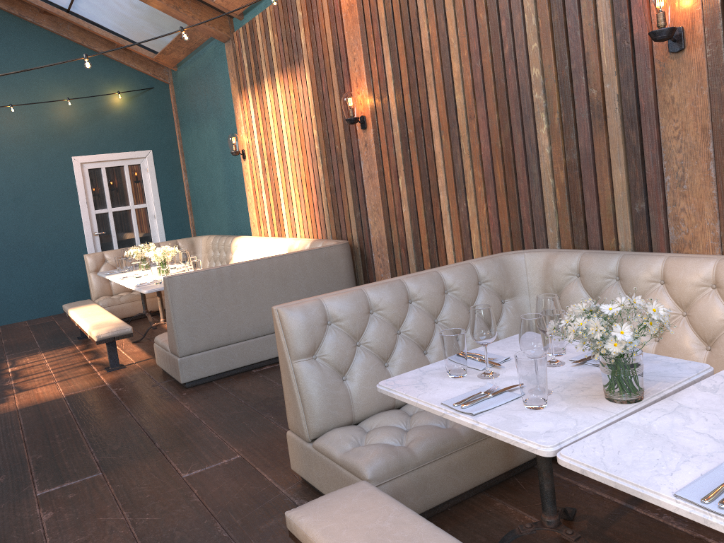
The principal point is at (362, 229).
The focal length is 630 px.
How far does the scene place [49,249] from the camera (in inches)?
350

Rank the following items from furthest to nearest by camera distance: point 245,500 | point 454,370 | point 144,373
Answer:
point 144,373 → point 245,500 → point 454,370

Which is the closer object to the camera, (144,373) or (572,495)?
(572,495)

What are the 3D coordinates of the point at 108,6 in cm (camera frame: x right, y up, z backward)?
(-321, 283, -793)

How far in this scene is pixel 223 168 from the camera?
27.6 feet

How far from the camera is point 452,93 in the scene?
4226 mm

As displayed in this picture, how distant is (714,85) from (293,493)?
8.67 feet

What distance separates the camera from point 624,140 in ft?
10.5

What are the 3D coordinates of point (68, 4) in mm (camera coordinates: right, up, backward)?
(-3966, 3034, -8446)

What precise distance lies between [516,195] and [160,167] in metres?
7.15

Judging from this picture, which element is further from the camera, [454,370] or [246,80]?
[246,80]

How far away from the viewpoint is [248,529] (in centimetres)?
263

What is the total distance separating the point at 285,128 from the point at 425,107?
2.35 meters

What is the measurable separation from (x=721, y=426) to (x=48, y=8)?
30.6 feet

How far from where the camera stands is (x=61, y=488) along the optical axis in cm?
326

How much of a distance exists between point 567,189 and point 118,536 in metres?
2.84

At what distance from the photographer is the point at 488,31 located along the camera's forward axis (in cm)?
388

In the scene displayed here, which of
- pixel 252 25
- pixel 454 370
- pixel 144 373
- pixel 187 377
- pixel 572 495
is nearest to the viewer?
pixel 454 370

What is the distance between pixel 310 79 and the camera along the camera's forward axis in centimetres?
587

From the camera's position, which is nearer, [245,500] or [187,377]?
[245,500]

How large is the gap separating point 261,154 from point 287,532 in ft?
16.5

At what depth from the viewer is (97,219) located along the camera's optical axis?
9280 mm

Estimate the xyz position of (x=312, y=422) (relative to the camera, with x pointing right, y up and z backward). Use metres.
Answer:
(-0.22, -0.86, -2.78)
